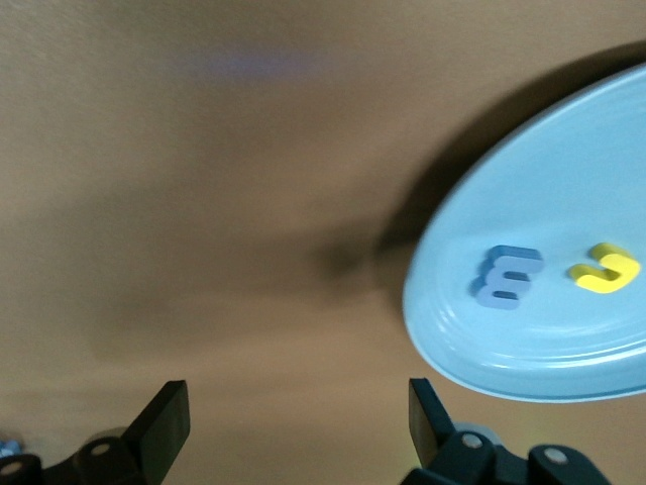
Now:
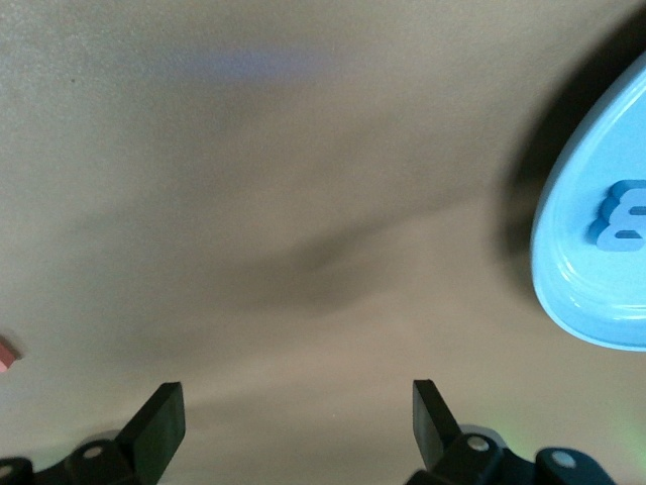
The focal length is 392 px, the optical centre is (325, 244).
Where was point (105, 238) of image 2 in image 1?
[4, 237]
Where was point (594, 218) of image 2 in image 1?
[476, 275]
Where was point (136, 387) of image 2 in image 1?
[44, 376]
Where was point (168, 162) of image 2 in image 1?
[63, 176]
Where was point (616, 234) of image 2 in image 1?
[493, 293]
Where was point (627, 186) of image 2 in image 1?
[502, 251]
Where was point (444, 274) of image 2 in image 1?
[338, 307]
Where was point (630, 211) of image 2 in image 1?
[504, 275]
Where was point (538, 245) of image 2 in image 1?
[409, 297]
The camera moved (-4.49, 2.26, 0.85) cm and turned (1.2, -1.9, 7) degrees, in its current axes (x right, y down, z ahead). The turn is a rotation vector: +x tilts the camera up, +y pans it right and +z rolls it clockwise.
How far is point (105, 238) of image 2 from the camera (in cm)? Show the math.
Same point in image 1: (4, 237)
Lens distortion: small
Without the rotation = (4, 237) rotated by (-1.2, 1.9, -7) degrees = (27, 283)
Disparity in x = 27 − 105 = -78 px
Pixels from centre = 27 − 325 = -298 px
Depth = (focal length × move right − pixels from centre × move ahead) / disparity = (392 × (-4.49) − (-298) × 0.85) / (-78) = (-1760.08 − (-253.3)) / (-78) = -1506.78 / (-78) = 19.3 cm
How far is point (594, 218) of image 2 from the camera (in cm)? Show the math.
Same point in image 1: (476, 275)
Lens distortion: small
Without the rotation = (476, 275) rotated by (-1.2, 1.9, -7) degrees = (495, 264)
Disparity in x = 495 − 594 = -99 px
Pixels from centre = 495 − 325 = 170 px
Depth = (focal length × move right − pixels from centre × move ahead) / disparity = (392 × (-4.49) − 170 × 0.85) / (-99) = (-1760.08 − 144.5) / (-99) = -1904.58 / (-99) = 19.2 cm
